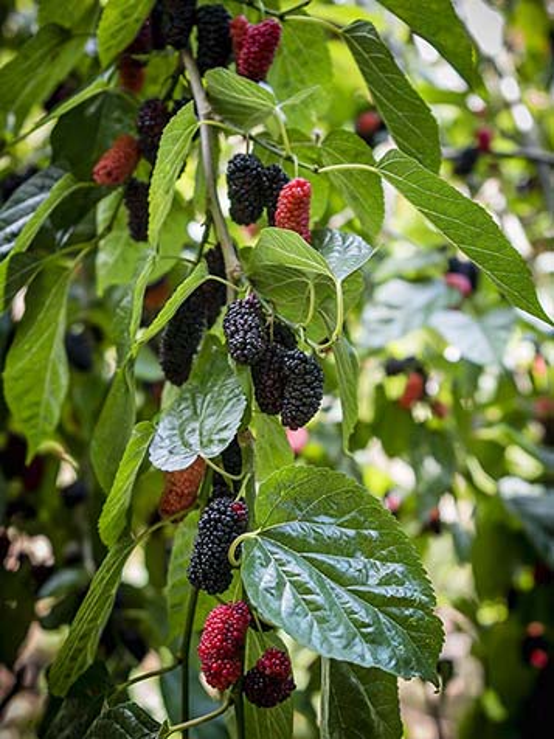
1. Estimate the camera's range to the green leaf at pixel (340, 573). Give it in cm.
Estimated at 38.2 cm.
2. Give the 3D distance separating the mulberry fruit at pixel (216, 544) and the green leaf at pixel (340, 573). Give it in cm.
The distance is about 3.6 cm.
3. the camera and the red unripe mulberry at pixel (224, 645) more than 19 cm apart? Return a boolean.
true
